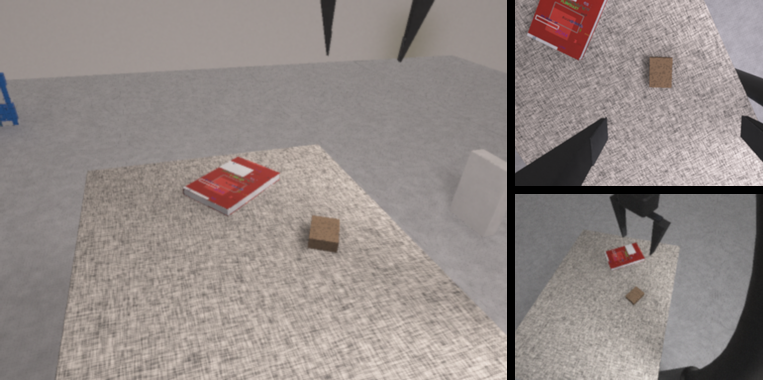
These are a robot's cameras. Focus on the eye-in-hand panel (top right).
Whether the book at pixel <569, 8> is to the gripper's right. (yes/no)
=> No
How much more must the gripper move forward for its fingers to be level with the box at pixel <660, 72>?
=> Approx. 29.2 cm
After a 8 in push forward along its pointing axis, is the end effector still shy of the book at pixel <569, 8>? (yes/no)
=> Yes
